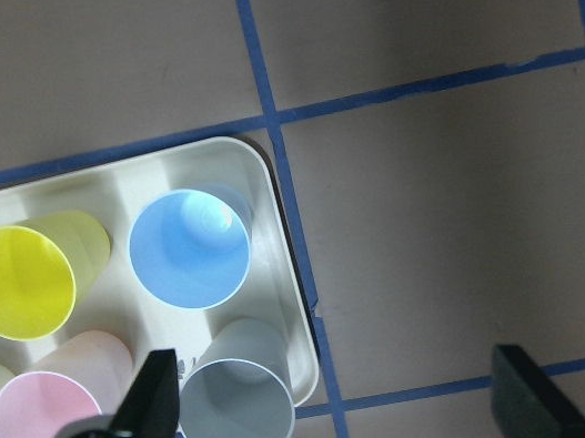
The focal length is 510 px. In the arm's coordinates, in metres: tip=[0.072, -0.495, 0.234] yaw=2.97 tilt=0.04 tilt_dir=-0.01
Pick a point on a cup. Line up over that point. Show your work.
Cup: at (26, 272)
Going straight down, the gripper lands at: (321, 212)
Gap right in the picture ≈ -0.213 m
Gap up in the picture ≈ -0.032 m
Picture right, in the arm's axes = (cos(yaw), sin(yaw)) = (cos(2.97), sin(2.97)) = (-0.985, 0.171)
Picture up, in the arm's axes = (-sin(yaw), cos(yaw)) = (-0.171, -0.985)
Move = gap right × picture right + gap up × picture up = -0.213 × (-0.985, 0.171) + (-0.032) × (-0.171, -0.985) = (0.215, -0.005) m
New position = tip + move = (0.072, -0.495) + (0.215, -0.005) = (0.287, -0.500) m
Distance to move = √(0.215² + (-0.005)²) = 0.215 m
Lined up before moving (within 0.02 m)? 0.215 ≥ 0.02, so no
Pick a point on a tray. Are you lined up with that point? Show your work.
Tray: at (112, 191)
Going straight down, the gripper lands at: (321, 212)
Gap right in the picture ≈ -0.160 m
Gap up in the picture ≈ 0.020 m
Picture right, in the arm's axes = (cos(yaw), sin(yaw)) = (cos(2.97), sin(2.97)) = (-0.985, 0.171)
Picture up, in the arm's axes = (-sin(yaw), cos(yaw)) = (-0.171, -0.985)
Move = gap right × picture right + gap up × picture up = -0.160 × (-0.985, 0.171) + 0.020 × (-0.171, -0.985) = (0.154, -0.047) m
New position = tip + move = (0.072, -0.495) + (0.154, -0.047) = (0.226, -0.542) m
Distance to move = √(0.154² + (-0.047)²) = 0.161 m
Lined up (within 0.02 m)? 0.161 ≥ 0.02, so no
